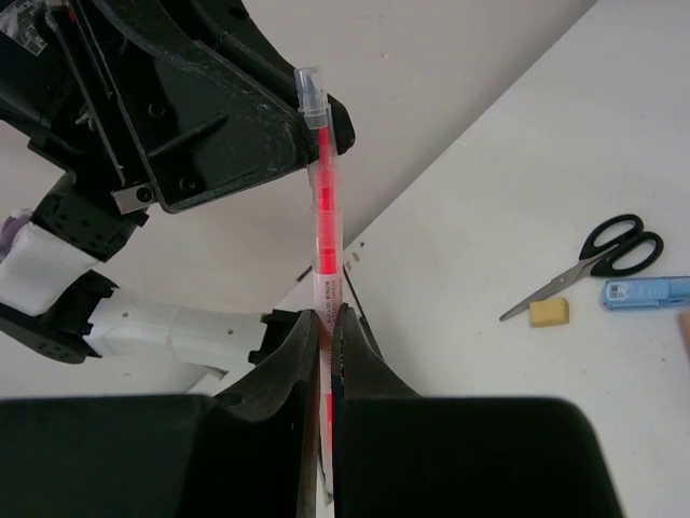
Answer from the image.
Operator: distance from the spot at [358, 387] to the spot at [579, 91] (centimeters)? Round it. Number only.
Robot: 59
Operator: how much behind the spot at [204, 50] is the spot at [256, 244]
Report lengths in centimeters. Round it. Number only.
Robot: 60
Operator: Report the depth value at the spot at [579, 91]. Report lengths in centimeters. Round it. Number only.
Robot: 54
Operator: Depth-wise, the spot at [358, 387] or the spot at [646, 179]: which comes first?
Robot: spot at [358, 387]
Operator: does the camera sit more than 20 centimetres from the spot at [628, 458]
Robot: yes
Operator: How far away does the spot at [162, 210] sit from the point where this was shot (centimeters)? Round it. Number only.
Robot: 67
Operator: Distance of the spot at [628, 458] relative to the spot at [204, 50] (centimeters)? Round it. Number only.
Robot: 36
